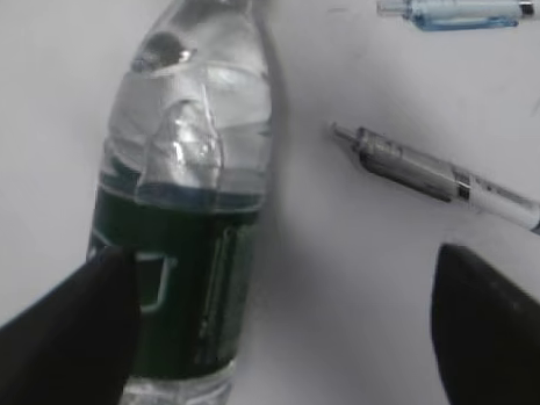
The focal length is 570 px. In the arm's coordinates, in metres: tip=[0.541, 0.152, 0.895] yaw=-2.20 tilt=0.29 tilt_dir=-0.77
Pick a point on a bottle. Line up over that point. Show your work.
Bottle: pixel (182, 175)
Going straight down, the gripper lands at: (269, 198)
Gap right in the image ≈ -0.029 m
Gap up in the image ≈ 0.012 m
Image right, in the arm's axes = (cos(yaw), sin(yaw)) = (cos(-2.20), sin(-2.20)) = (-0.589, -0.808)
Image up, in the arm's axes = (-sin(yaw), cos(yaw)) = (0.808, -0.589)
Move = gap right × image right + gap up × image up = -0.029 × (-0.589, -0.808) + 0.012 × (0.808, -0.589) = (0.027, 0.016) m
Target = tip + move = (0.541, 0.152) + (0.027, 0.016) = (0.568, 0.168) m
Distance to move = √(0.027² + 0.016²) = 0.031 m
Lined up already (within 0.02 m)? 0.031 ≥ 0.02, so no
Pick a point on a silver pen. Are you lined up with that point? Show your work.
Silver pen: pixel (432, 11)
Going straight down, the gripper lands at: (269, 198)
Gap right in the image ≈ 0.069 m
Gap up in the image ≈ 0.072 m
Image right, in the arm's axes = (cos(yaw), sin(yaw)) = (cos(-2.20), sin(-2.20)) = (-0.589, -0.808)
Image up, in the arm's axes = (-sin(yaw), cos(yaw)) = (0.808, -0.589)
Move = gap right × image right + gap up × image up = 0.069 × (-0.589, -0.808) + 0.072 × (0.808, -0.589) = (0.018, -0.098) m
Target = tip + move = (0.541, 0.152) + (0.018, -0.098) = (0.559, 0.054) m
Distance to move = √(0.018² + (-0.098)²) = 0.100 m
Lined up (within 0.02 m)? 0.100 ≥ 0.02, so no
